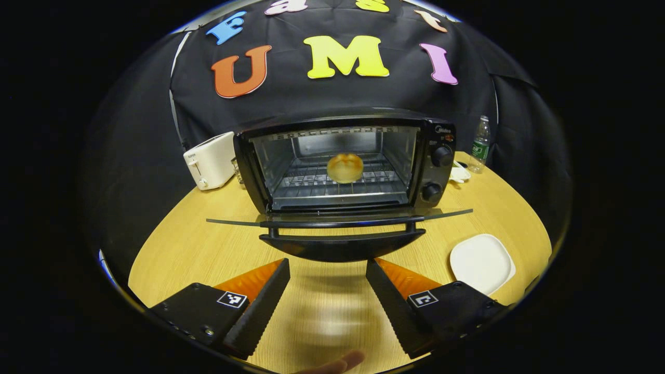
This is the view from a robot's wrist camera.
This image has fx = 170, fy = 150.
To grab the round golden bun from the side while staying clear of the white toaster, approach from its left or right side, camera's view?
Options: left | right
right

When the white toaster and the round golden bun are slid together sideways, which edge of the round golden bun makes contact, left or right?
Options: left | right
left

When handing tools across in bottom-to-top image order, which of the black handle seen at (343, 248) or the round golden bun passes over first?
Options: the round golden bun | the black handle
the black handle

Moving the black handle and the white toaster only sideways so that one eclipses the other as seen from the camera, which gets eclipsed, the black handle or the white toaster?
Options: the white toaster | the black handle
the white toaster

